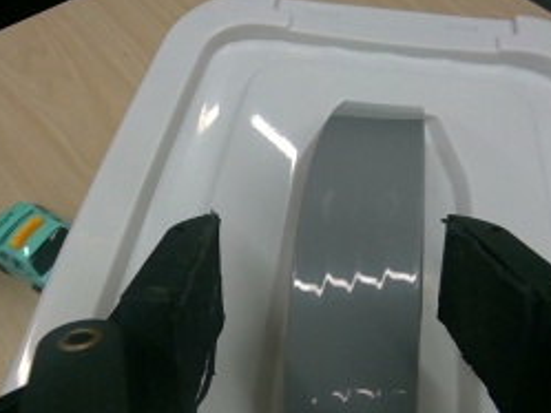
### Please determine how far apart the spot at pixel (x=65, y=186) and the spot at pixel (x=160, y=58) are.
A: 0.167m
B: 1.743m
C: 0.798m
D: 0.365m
A

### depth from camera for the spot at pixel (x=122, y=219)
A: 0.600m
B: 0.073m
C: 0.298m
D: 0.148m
D

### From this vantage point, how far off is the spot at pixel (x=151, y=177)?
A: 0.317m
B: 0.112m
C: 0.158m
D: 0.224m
C

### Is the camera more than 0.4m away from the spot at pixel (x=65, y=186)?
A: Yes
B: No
B

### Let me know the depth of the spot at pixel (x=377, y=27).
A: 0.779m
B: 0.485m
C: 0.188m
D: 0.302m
C

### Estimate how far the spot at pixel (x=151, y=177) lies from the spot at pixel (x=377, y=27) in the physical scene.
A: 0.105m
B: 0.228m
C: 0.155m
A

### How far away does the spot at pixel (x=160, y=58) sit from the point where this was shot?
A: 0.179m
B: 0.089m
A

